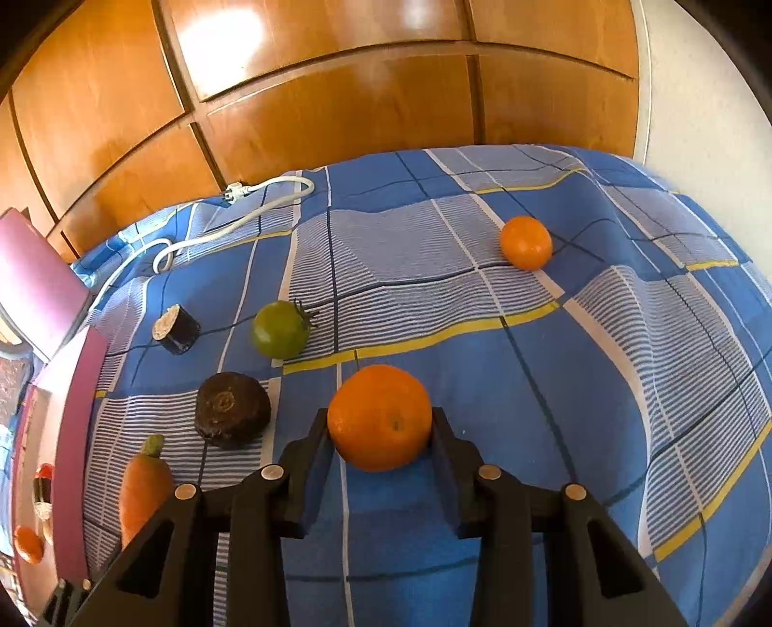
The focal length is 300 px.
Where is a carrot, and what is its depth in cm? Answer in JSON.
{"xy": [148, 484], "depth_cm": 9.9}
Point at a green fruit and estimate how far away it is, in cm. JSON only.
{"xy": [282, 325], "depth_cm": 15.0}
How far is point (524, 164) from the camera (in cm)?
28.6
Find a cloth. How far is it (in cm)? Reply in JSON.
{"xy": [615, 369], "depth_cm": 9.8}
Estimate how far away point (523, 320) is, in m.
0.152
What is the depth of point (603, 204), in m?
0.185
